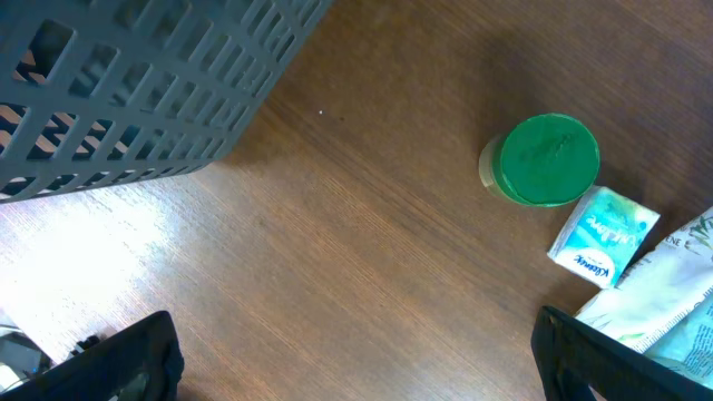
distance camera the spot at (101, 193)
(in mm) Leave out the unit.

398

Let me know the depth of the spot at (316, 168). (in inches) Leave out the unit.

14.3

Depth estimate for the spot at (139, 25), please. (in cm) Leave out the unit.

15.7

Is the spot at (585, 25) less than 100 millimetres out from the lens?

No

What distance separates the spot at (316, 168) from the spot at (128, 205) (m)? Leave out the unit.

0.217

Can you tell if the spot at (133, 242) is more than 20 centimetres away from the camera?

Yes

